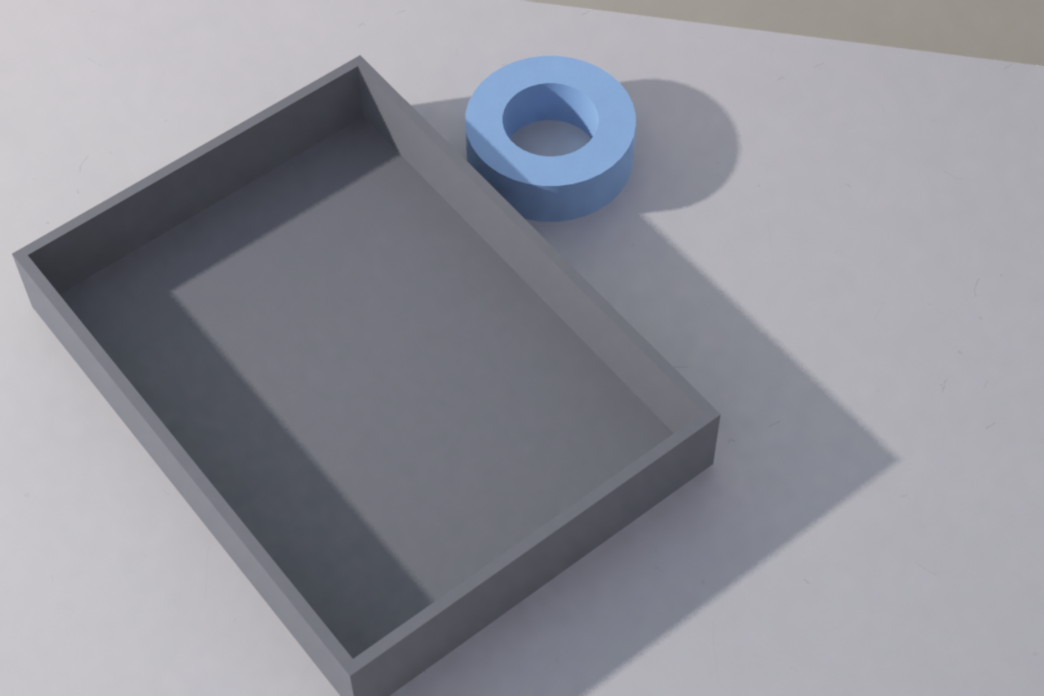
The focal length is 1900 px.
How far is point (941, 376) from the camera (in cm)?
59.7
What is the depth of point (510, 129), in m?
0.65
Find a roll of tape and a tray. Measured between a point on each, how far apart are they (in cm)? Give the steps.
Roll of tape: pixel (552, 99), depth: about 64.8 cm
Tray: pixel (367, 375), depth: about 59.5 cm
Offset in the image plane: about 11.0 cm
Depth offset = 64.8 - 59.5 = 5.3 cm
Straight-line distance = sqrt(offset in the image plane^2 + depth offset^2) = sqrt(11.0^2 + 5.3^2) = 12.2 cm
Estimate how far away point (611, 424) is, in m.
0.58
